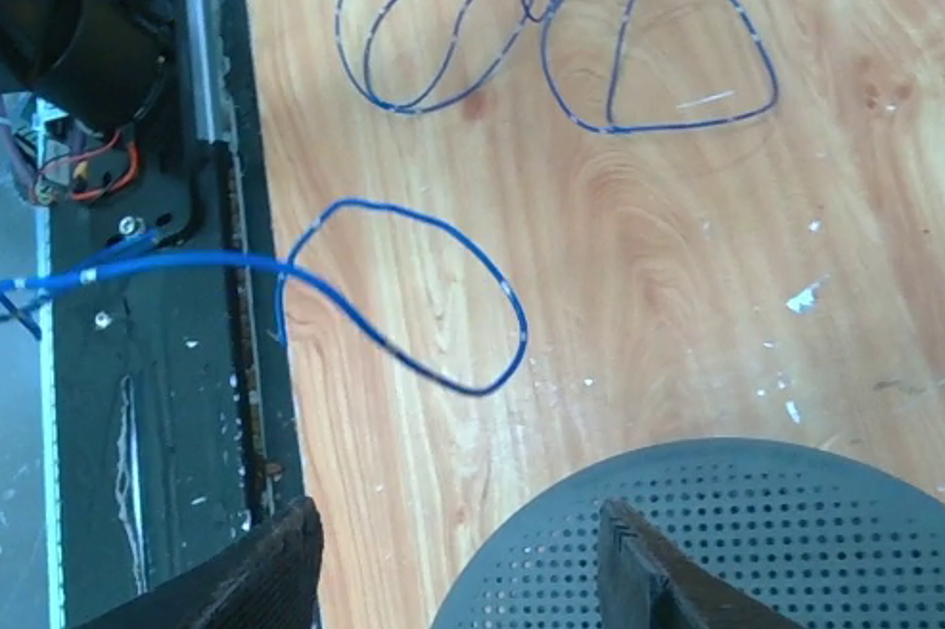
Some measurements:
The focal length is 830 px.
Q: What is the lateral distance, with direction, from the gripper tips to the grey spool? No need to be exact.
A: Probably 10cm right.
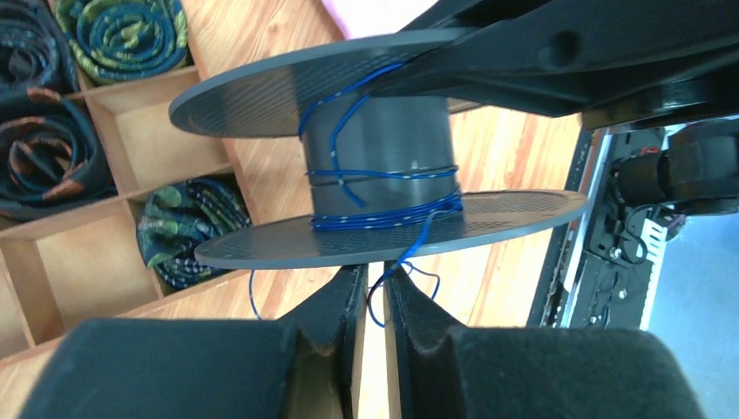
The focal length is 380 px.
Q: What is the lateral distance, with direction, from the gripper tips to the dark grey perforated round spool seen at (247, 104)? No need to be exact.
A: Probably 5cm left.
